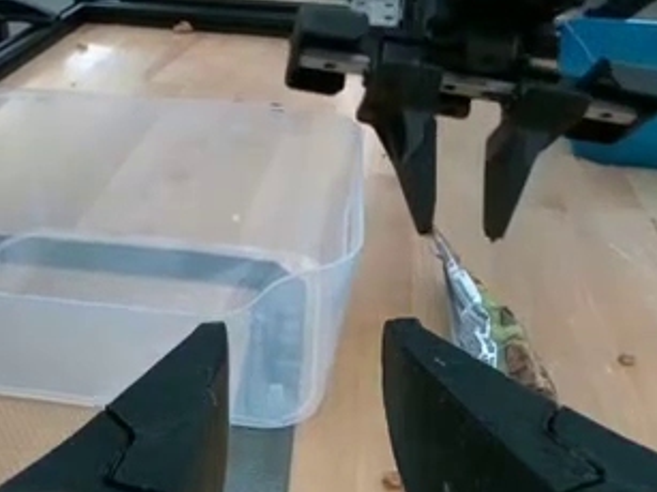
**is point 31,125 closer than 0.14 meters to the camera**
nope

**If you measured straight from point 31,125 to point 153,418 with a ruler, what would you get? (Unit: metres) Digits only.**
0.309

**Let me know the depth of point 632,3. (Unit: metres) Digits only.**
0.666

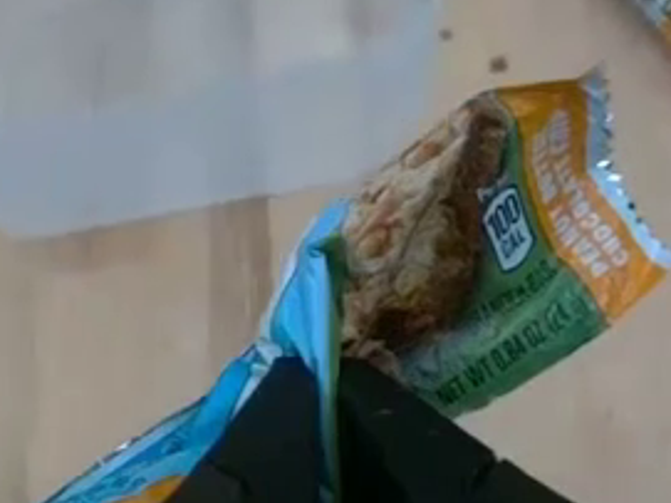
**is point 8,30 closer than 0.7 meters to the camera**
yep

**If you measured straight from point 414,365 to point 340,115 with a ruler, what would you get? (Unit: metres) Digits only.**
0.158

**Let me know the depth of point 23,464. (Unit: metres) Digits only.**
0.278

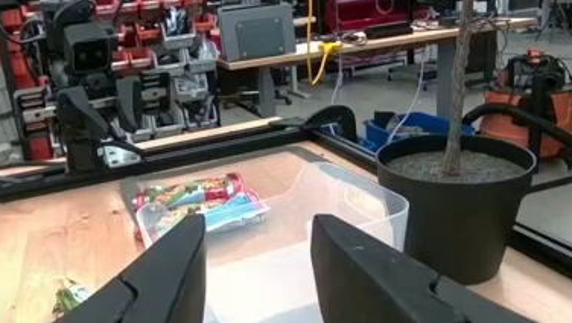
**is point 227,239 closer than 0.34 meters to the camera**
nope

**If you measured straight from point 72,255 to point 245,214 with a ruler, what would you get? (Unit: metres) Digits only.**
0.194

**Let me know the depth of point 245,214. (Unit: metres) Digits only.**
0.543

